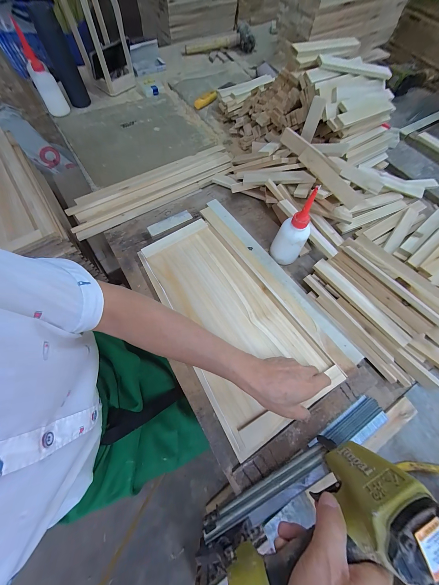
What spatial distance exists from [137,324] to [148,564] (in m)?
1.06

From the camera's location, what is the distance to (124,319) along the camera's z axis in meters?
0.27

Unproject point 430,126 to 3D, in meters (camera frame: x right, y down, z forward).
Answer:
(0.661, -0.520, 0.658)

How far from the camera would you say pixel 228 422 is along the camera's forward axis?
335 millimetres

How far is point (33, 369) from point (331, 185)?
0.54 metres

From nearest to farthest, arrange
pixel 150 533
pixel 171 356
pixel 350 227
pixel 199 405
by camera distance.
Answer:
pixel 171 356, pixel 199 405, pixel 350 227, pixel 150 533

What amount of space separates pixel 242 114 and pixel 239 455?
0.85 meters

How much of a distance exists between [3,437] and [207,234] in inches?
16.72

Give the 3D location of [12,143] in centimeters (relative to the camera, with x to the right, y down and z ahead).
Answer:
(-59.0, -42.6, 59.9)

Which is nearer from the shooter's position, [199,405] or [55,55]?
[199,405]

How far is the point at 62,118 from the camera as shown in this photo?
0.72 meters

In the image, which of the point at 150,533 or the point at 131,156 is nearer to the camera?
the point at 131,156

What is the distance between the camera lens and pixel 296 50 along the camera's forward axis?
1.467ft

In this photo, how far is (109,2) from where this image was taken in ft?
2.16

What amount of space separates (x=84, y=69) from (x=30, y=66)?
25.2cm

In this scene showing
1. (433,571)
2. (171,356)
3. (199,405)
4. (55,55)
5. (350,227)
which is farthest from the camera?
(55,55)

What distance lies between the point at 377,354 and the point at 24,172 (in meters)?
0.88

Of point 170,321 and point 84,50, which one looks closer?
point 170,321

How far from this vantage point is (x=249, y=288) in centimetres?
43.8

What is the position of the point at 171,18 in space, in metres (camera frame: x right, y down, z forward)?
(-0.267, -1.526, 1.172)

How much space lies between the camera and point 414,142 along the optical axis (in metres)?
0.62

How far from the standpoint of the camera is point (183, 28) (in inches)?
48.38

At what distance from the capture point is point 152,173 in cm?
58.7
